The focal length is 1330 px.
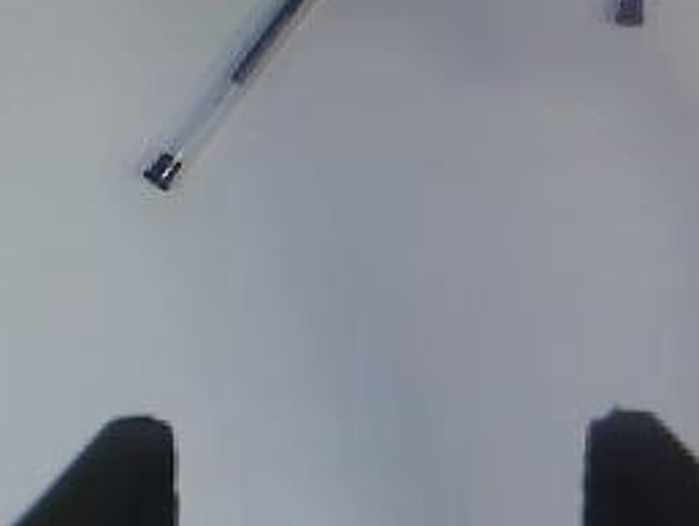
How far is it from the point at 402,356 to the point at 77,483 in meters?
0.273

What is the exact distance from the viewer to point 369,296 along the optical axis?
376mm

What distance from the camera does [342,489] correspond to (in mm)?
370

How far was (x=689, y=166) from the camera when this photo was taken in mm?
391

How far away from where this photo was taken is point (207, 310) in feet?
1.214

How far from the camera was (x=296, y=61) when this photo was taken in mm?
379

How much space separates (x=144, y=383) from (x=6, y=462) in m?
0.041

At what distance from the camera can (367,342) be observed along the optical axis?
1.228 feet

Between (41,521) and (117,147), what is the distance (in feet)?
0.919

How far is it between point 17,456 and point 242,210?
0.089 m

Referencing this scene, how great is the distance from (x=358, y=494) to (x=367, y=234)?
0.234 feet

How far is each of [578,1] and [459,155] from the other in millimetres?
60

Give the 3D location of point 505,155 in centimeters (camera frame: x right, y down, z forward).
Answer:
(4.5, -3.1, 38.4)

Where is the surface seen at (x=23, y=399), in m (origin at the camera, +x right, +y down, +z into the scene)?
(-0.087, 0.036, 0.362)

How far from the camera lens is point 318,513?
369 millimetres

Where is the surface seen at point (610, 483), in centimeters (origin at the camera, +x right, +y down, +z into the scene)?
(2.1, 1.8, 10.8)

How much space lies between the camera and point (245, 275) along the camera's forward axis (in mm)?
372

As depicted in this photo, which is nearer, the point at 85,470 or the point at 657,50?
the point at 85,470

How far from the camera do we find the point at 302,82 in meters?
0.379

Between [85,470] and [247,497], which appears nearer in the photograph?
[85,470]
